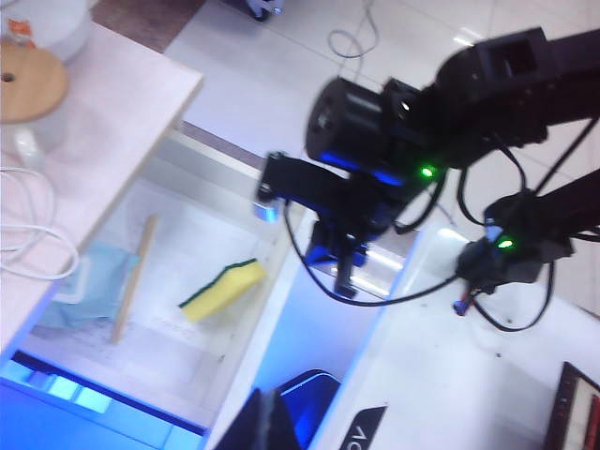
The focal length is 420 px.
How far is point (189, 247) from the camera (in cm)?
65.7
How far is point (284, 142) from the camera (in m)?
1.550
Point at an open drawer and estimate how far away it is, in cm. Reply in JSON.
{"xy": [257, 319], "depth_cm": 52.3}
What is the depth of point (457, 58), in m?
0.287
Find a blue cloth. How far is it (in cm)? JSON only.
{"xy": [89, 286], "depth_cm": 56.9}
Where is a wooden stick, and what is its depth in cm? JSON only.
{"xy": [134, 277], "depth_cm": 60.9}
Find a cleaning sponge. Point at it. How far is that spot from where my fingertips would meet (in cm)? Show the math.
Where the fingertips would meet: at (266, 396), depth: about 9.5 cm
Cleaning sponge: at (226, 290), depth: about 54.0 cm
Forward = object depth - fingertip depth = 54.0 - 9.5 = 44.5 cm
Right of the fingertips: about -9.4 cm
Down from the fingertips: about 4.3 cm
Total distance = sqrt(forward^2 + right^2 + down^2) = sqrt(44.5^2 + (-9.4)^2 + 4.3^2) = 45.7 cm
